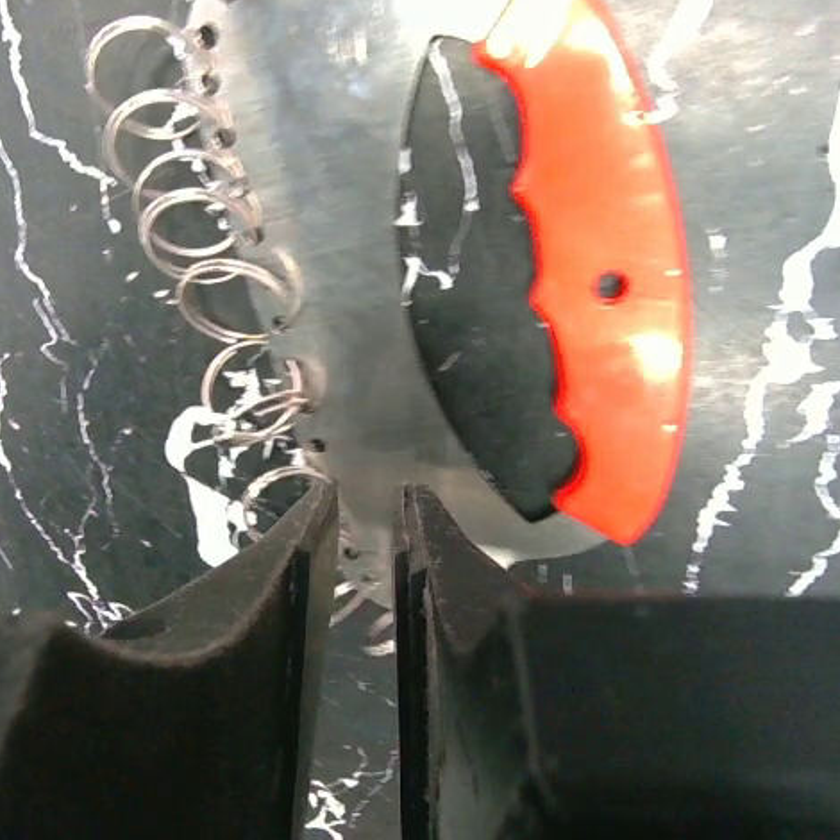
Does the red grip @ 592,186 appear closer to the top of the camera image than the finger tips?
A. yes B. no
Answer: A
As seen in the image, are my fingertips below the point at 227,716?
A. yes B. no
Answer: B
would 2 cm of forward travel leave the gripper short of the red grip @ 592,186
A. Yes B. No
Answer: A
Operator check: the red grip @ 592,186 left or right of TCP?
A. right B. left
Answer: A
